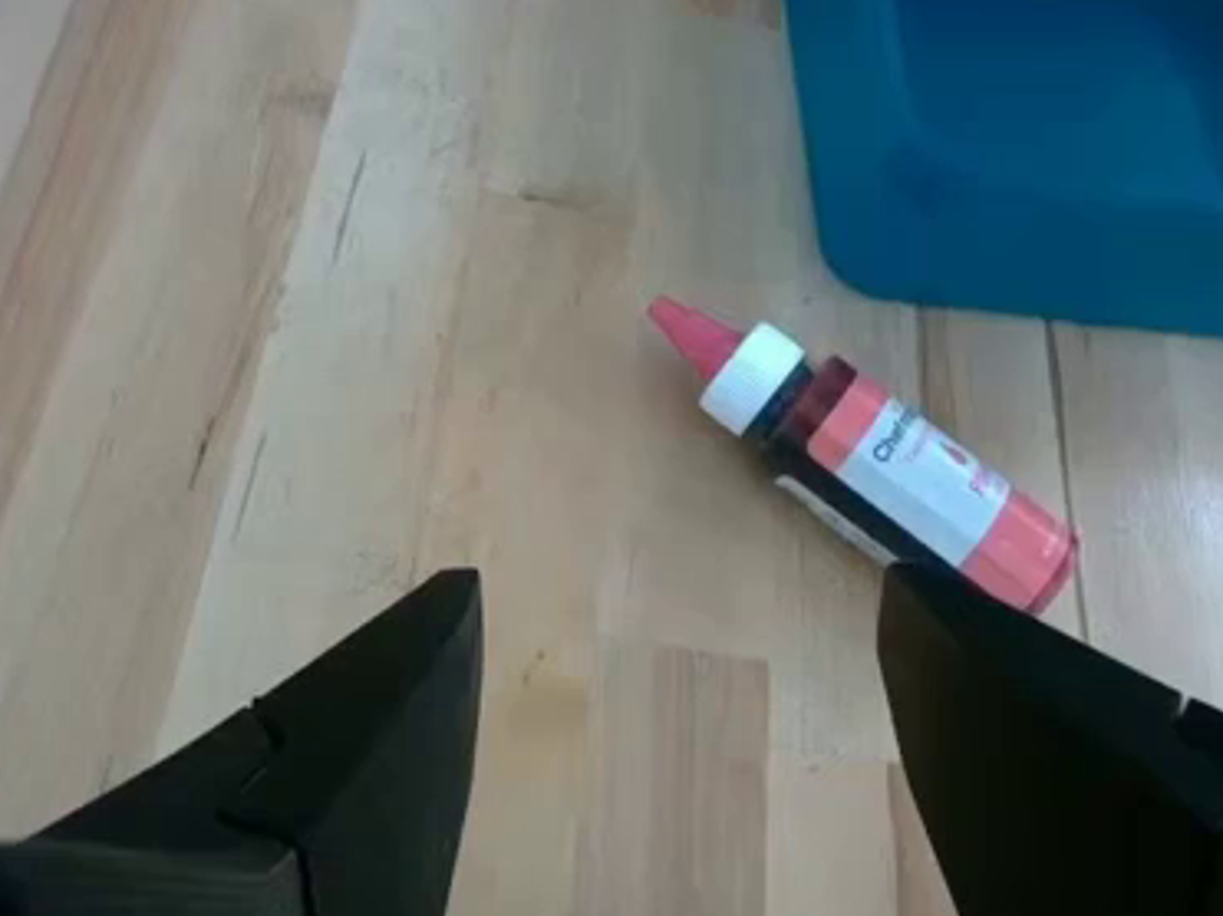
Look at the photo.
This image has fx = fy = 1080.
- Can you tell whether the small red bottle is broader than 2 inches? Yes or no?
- no
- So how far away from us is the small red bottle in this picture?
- 9.9 inches
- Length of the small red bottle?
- 4.7 inches
